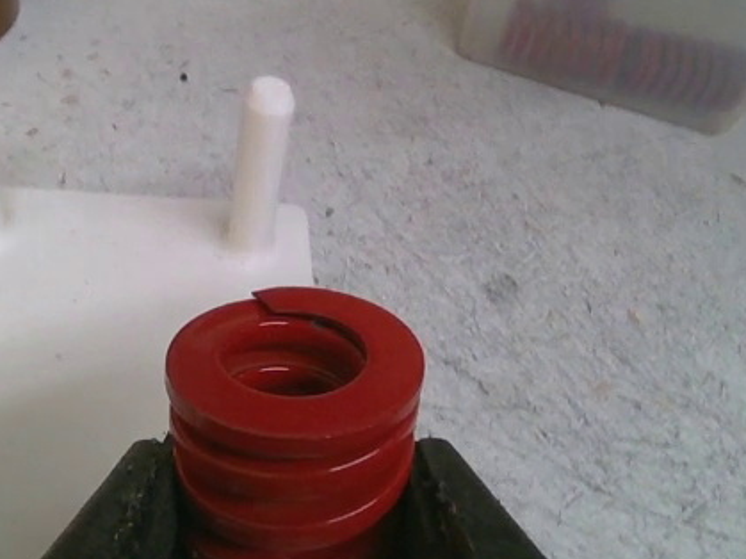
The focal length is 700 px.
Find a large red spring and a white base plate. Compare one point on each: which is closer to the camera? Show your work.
Large red spring: pixel (292, 380), depth ~ 9.8 cm
White base plate: pixel (8, 378), depth ~ 18.3 cm
Comparison: 9.8 < 18.3
Closer: large red spring
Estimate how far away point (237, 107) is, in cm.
29.0
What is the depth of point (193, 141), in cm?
27.2
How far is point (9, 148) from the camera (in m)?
0.254
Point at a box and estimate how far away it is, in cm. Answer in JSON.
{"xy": [672, 24], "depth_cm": 29.3}
